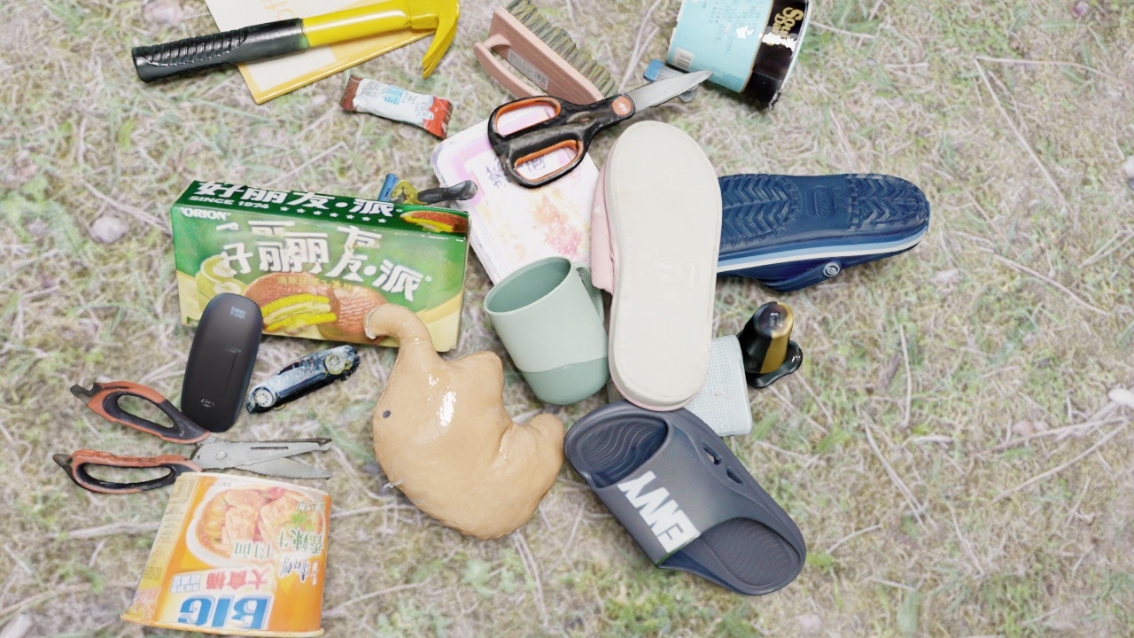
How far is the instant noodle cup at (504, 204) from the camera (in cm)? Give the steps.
Edges: (431, 167), (598, 168)
Actual size ≈ 15.7 cm
Apparent size = sqrt((598 - 431)^2 + (168 - 167)^2) = 167 px
Focal length ≈ 810 px
Depth = focal length * actual size / apparent size = 810 * 15.7 / 167 = 76.1 cm
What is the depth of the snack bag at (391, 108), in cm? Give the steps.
Edges: (345, 90), (449, 121)
Actual size ≈ 10.4 cm
Apparent size = sqrt((449 - 345)^2 + (121 - 90)^2) = 109 px
Depth = focal length * actual size / apparent size = 810 * 10.4 / 109 = 77.3 cm
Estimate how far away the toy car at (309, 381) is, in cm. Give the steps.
Edges: (245, 404), (358, 354)
Actual size ≈ 10.9 cm
Apparent size = sqrt((358 - 245)^2 + (404 - 354)^2) = 124 px
Depth = focal length * actual size / apparent size = 810 * 10.9 / 124 = 71.2 cm
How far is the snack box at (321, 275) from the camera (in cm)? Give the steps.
Edges: (173, 249), (465, 281)
Actual size ≈ 25.4 cm
Apparent size = sqrt((465 - 173)^2 + (281 - 249)^2) = 294 px
Depth = focal length * actual size / apparent size = 810 * 25.4 / 294 = 70.0 cm
